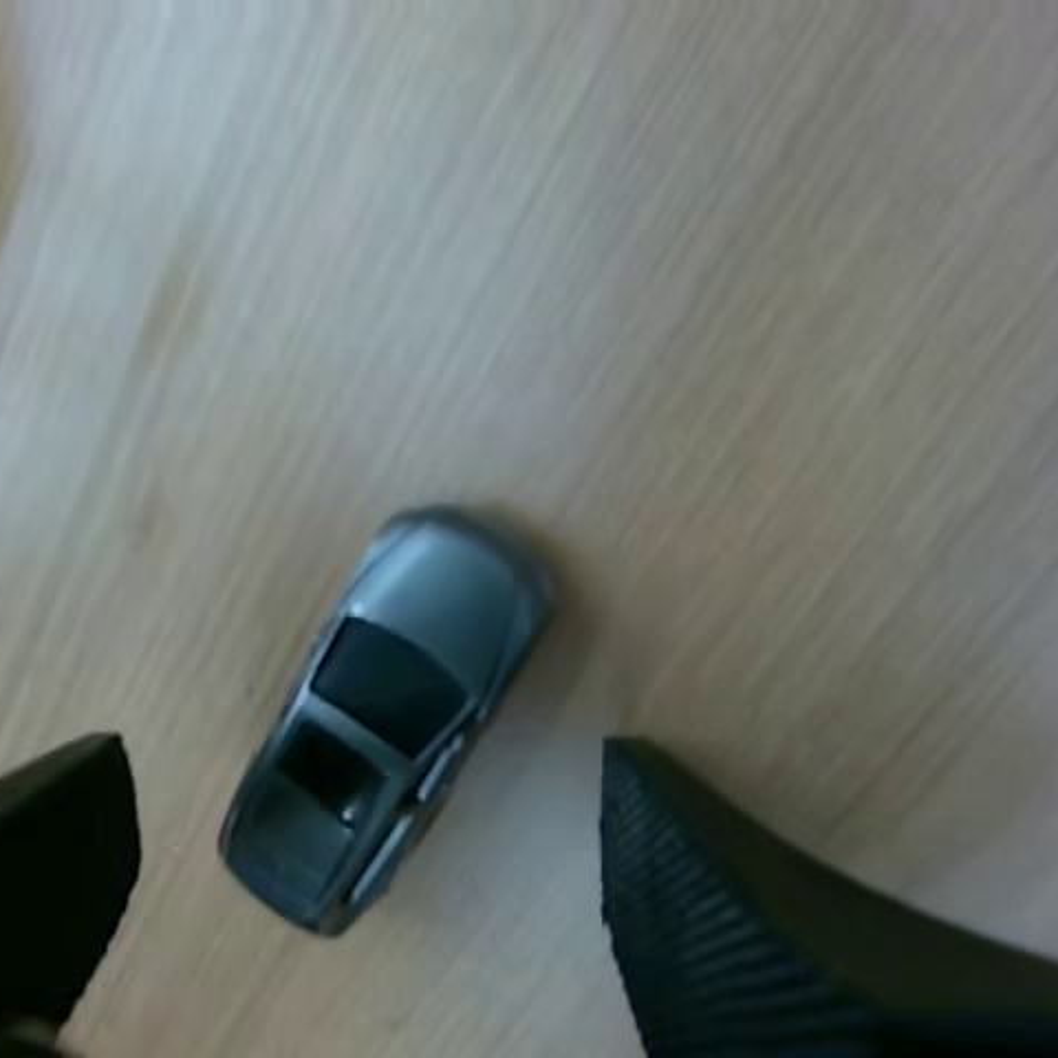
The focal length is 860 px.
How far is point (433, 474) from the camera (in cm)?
12.2
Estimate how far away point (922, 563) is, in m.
0.101
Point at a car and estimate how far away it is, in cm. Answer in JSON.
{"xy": [433, 627], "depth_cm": 10.6}
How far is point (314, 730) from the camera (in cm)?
10.8
